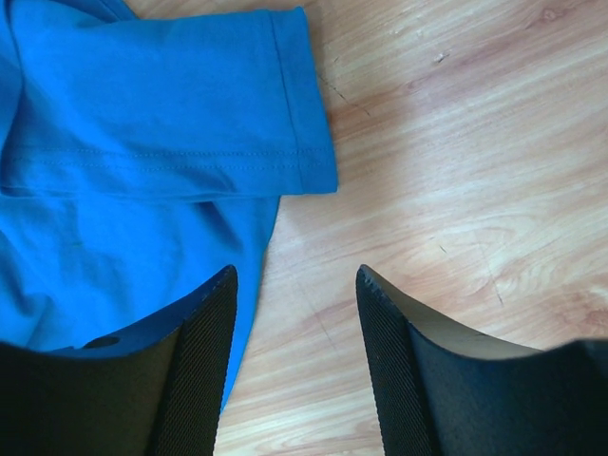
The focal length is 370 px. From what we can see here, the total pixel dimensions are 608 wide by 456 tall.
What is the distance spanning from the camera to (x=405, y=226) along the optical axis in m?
0.178

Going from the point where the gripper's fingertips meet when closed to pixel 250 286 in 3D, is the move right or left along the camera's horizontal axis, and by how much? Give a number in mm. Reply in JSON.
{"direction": "left", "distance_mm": 26}

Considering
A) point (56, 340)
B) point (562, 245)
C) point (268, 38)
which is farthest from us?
point (56, 340)

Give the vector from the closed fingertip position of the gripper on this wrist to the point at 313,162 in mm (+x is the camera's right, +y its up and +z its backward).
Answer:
(7, 48, -13)

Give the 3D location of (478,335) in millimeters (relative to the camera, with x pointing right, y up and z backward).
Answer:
(39, -24, -79)

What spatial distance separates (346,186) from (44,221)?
6.15 inches

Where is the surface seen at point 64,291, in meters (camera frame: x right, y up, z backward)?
(-0.131, -0.036, -0.202)

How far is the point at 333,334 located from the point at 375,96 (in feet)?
0.422

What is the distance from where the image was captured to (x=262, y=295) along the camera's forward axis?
0.206 meters

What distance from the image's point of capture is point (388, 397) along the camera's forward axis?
0.099 meters

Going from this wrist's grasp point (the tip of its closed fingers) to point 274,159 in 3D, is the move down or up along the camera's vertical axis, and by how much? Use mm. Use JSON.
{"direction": "up", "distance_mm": 50}

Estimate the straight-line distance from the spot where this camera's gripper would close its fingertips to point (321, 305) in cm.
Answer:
5.9

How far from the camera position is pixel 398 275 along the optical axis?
0.617 ft

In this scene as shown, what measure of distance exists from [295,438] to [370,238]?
6.11 inches

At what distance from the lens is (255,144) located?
16.1 centimetres

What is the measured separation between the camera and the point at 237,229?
184 millimetres

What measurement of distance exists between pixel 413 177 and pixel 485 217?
0.127 ft

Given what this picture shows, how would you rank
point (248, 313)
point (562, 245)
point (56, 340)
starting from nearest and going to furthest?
1. point (562, 245)
2. point (248, 313)
3. point (56, 340)

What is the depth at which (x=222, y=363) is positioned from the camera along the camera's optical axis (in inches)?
4.67

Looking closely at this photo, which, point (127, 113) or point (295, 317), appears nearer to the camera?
point (127, 113)

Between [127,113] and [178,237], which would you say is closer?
[127,113]

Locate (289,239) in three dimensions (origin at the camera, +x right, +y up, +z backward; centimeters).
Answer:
(-0.5, -0.7, -19.0)

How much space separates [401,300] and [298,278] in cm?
9.8

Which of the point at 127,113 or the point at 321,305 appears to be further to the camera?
the point at 321,305

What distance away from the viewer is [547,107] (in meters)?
0.149

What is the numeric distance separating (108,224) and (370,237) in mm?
134

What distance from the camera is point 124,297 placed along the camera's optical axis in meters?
0.203
